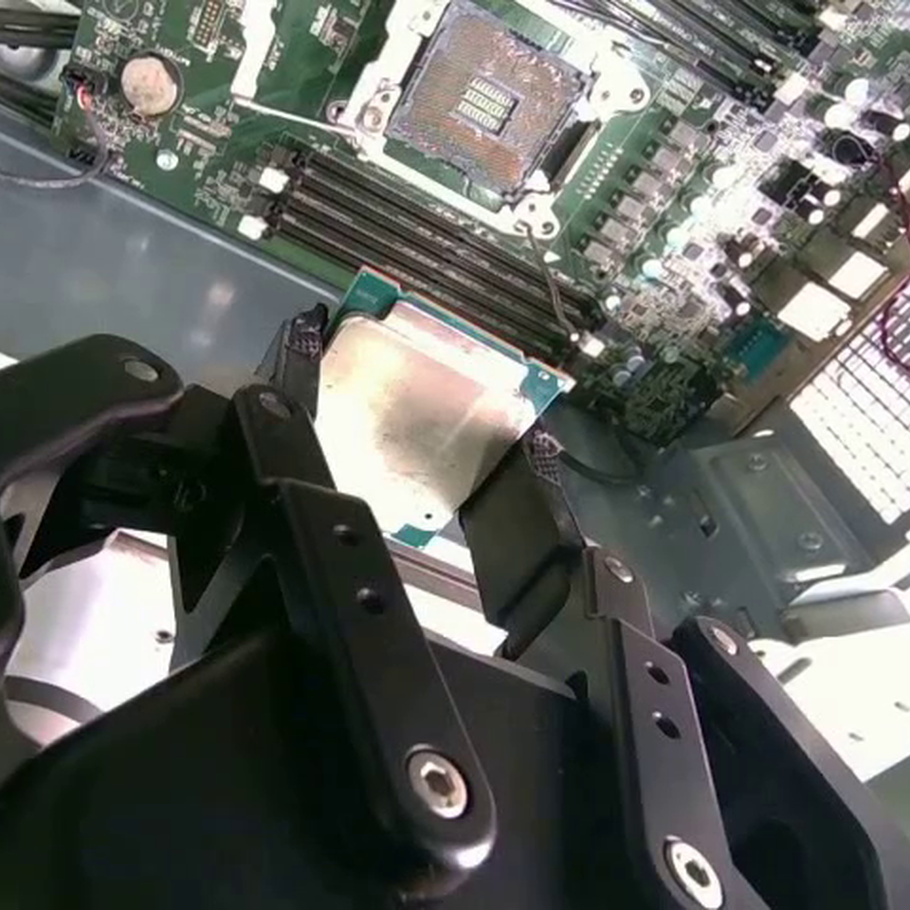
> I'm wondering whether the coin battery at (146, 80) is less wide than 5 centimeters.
yes
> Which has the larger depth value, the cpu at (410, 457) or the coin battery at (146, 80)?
the coin battery
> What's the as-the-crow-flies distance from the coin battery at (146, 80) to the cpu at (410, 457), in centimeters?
roughly 19.7 centimeters
